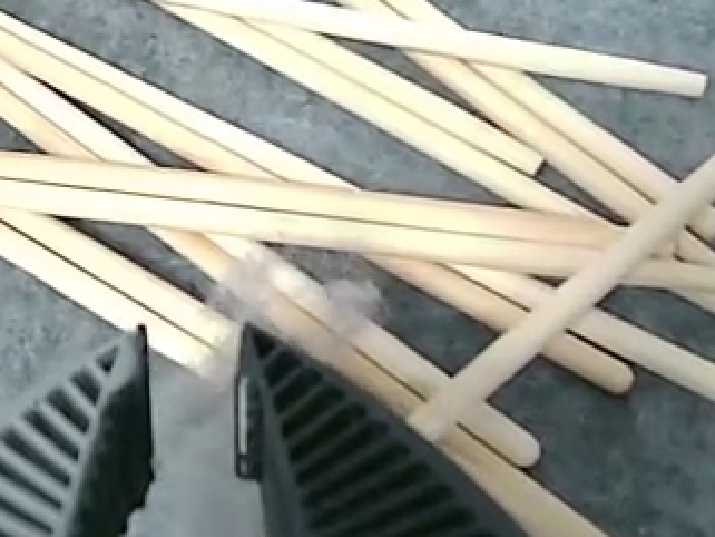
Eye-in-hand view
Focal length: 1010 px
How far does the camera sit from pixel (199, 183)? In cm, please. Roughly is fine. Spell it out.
Eighteen centimetres
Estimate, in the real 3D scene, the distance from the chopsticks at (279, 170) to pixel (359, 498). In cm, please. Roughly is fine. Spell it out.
Ten centimetres
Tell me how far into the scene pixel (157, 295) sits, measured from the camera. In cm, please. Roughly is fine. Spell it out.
Eighteen centimetres
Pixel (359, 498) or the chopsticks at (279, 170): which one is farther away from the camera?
The chopsticks at (279, 170)
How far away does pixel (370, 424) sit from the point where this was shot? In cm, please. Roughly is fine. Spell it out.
Eleven centimetres
